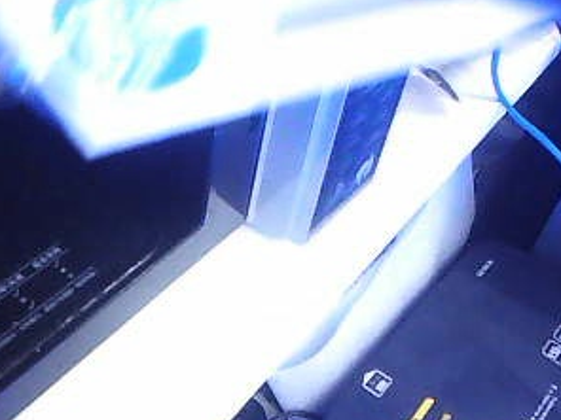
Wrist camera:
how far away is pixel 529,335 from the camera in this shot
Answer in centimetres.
80.7

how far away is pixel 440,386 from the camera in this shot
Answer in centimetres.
75.3

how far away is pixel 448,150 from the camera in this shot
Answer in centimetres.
61.7

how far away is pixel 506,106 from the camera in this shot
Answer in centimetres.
65.4

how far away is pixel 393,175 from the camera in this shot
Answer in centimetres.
58.8

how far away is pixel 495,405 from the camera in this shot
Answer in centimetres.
75.0

